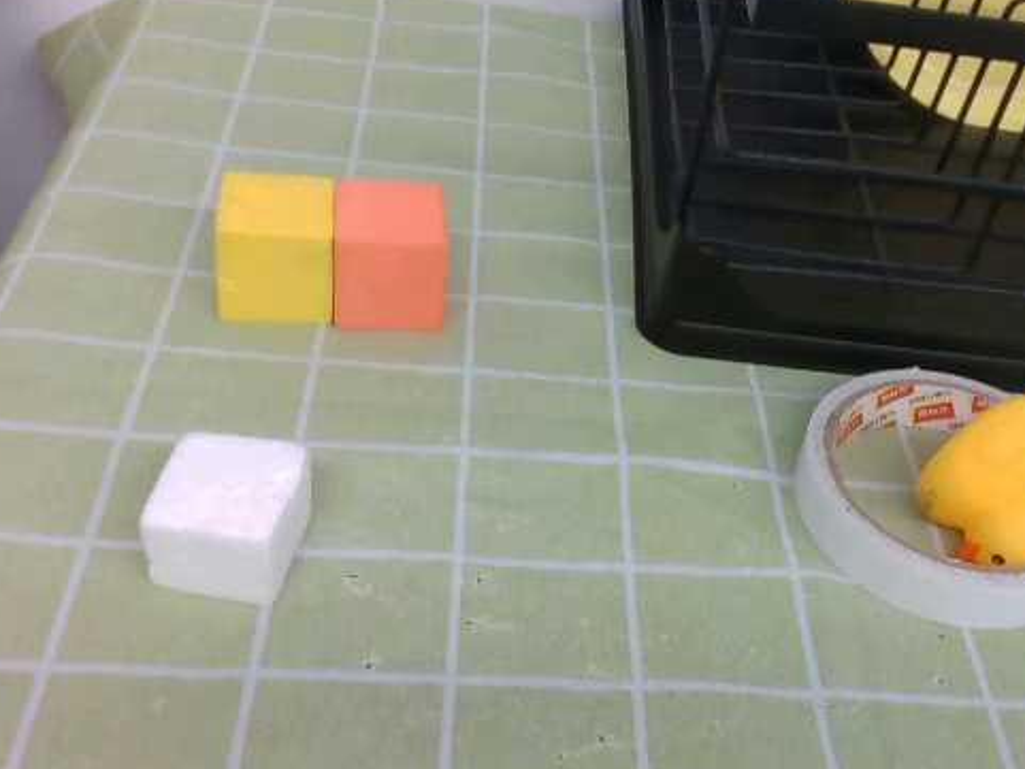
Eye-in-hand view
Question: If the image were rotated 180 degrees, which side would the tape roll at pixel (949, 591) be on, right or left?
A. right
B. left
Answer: B

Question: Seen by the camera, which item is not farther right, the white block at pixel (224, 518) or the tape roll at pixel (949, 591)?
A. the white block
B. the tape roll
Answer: A

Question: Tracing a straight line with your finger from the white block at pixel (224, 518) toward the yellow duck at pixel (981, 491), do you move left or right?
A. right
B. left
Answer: A

